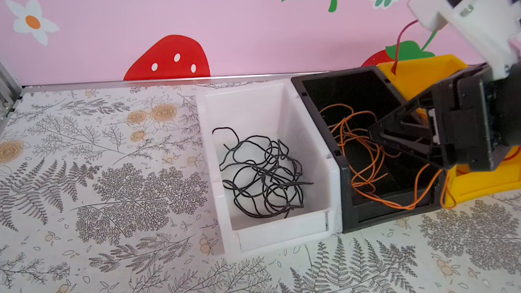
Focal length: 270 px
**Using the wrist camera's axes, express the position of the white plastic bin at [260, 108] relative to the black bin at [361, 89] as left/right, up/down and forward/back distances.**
13.9 centimeters to the left; 3.0 centimeters down; 1.9 centimeters back

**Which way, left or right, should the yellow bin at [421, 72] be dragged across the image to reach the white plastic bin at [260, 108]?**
left

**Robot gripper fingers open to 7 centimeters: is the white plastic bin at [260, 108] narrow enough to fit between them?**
no

